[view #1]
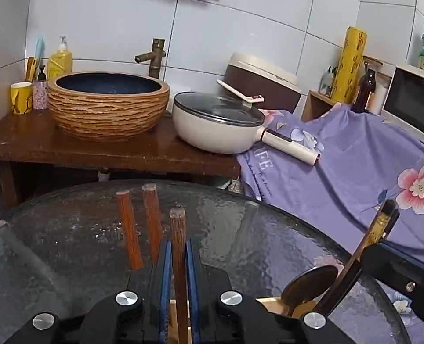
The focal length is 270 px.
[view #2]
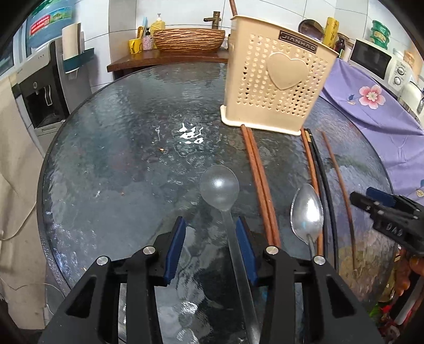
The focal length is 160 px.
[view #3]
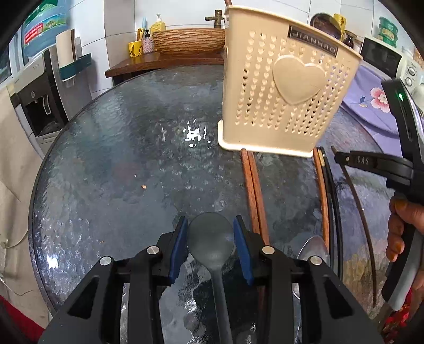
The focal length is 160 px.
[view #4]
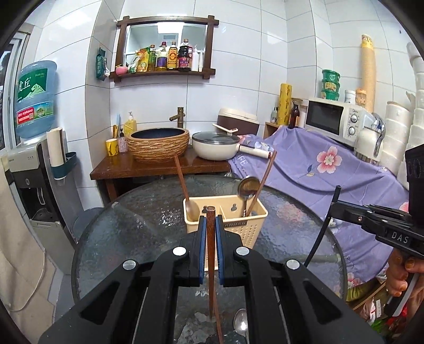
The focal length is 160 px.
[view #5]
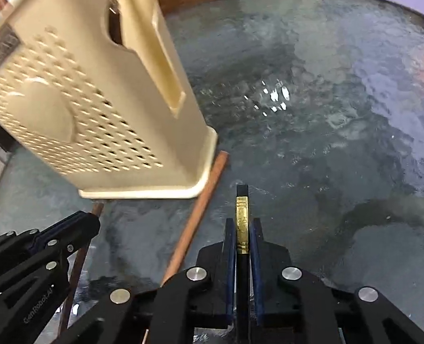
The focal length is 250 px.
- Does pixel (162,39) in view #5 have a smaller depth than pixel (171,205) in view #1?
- yep
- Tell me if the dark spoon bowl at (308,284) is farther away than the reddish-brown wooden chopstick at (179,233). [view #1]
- yep
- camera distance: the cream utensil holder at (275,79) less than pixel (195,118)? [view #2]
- yep
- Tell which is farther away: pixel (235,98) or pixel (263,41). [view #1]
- pixel (263,41)
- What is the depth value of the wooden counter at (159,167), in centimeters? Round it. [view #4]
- about 81 cm
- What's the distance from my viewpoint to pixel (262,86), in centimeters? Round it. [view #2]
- about 18 cm
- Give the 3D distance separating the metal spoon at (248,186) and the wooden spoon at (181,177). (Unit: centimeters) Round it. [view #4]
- about 12 cm
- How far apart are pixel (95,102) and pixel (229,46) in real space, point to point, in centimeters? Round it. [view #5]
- about 23 cm
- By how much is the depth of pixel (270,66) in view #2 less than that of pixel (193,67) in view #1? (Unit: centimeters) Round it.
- 90 cm
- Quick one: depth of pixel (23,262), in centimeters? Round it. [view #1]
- about 31 cm
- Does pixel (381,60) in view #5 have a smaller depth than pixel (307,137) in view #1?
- yep
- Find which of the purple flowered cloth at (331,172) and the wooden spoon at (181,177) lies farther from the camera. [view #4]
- the purple flowered cloth
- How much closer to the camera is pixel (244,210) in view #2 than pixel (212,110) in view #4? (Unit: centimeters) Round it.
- 104 cm
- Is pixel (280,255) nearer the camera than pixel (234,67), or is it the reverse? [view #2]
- pixel (280,255)
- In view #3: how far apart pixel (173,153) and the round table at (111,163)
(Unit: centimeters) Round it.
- about 8 cm
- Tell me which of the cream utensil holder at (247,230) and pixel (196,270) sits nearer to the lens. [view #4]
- pixel (196,270)
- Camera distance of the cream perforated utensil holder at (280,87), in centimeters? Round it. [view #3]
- about 12 cm
